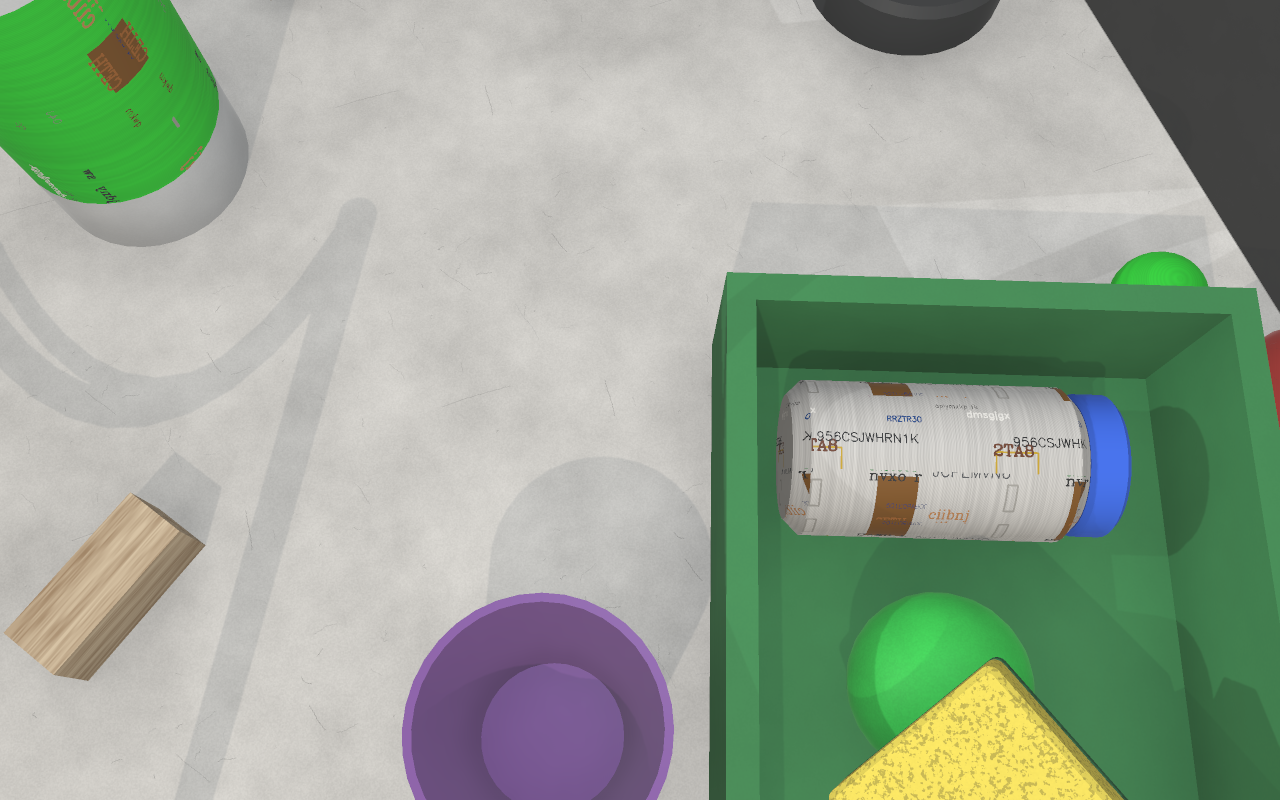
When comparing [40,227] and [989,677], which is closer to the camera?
[989,677]

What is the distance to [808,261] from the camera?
50.1 centimetres

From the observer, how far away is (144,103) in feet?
1.386

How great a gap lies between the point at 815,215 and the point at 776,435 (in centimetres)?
10.9

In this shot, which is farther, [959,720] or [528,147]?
[528,147]

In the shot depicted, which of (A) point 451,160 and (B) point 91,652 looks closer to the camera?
(B) point 91,652

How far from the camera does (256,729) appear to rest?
43.3 cm

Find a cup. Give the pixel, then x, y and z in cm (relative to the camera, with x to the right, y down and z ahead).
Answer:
[538,707], at (-4.0, 12.1, 43.3)

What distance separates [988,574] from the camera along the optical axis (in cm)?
45.3

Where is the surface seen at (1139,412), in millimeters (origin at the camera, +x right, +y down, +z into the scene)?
(216, 5, 477)

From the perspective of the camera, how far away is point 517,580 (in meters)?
0.453

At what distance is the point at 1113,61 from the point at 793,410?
0.268m

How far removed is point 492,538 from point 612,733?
0.093 m

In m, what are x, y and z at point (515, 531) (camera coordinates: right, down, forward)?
(-0.052, 0.055, 0.459)

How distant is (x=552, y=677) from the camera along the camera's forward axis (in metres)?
0.437

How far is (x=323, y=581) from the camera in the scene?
17.79 inches

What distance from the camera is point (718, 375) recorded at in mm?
443

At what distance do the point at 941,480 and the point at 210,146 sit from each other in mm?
333
